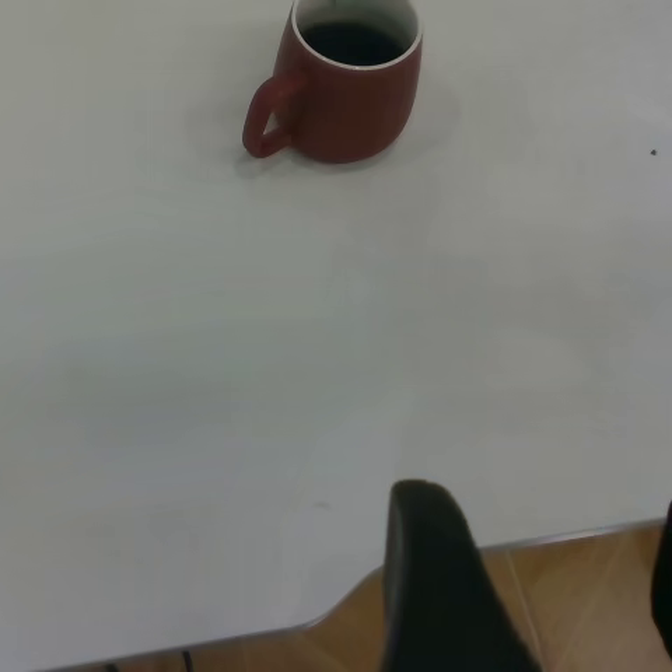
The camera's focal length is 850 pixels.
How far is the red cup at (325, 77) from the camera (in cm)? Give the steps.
Real size: about 9.2 cm
Endpoints: (273, 73), (416, 86)
Size in the image = sqrt((416 - 273)^2 + (86 - 73)^2) = 144 px
Distance = focal length * real size / size in the image = 850 * 9.2 / 144 = 54.3 cm
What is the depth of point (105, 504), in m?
0.477
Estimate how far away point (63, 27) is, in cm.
63.8
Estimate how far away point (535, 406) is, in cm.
50.6
